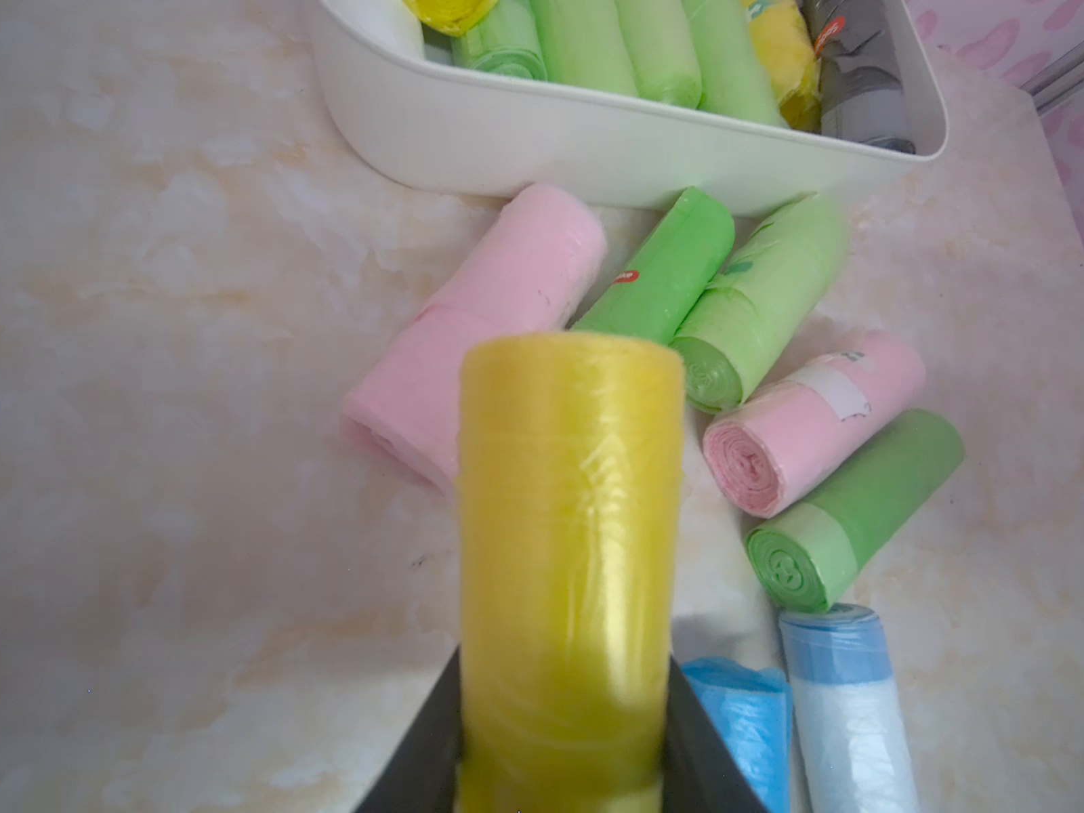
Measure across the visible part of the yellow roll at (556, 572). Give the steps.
True size ≈ 3.3 cm
Edge pixels: (461, 572), (673, 572)
Size in the image = 673 - 461 = 212 px
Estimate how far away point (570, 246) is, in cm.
20.0
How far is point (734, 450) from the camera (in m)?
0.236
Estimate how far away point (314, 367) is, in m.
0.192
